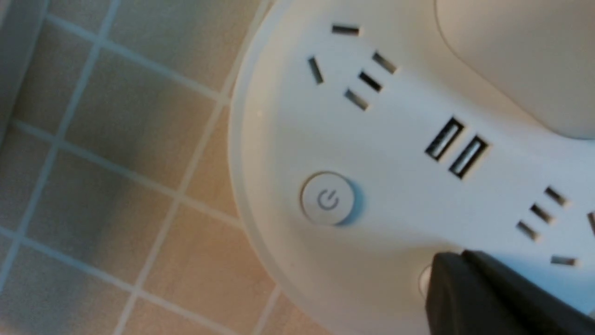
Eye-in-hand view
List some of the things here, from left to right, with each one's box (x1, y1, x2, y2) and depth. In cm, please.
gray plastic object: [0, 0, 48, 145]; 14.8 cm
white round plastic device: [229, 0, 595, 335]; 12.3 cm
gray plastic object: [436, 0, 595, 139]; 9.2 cm

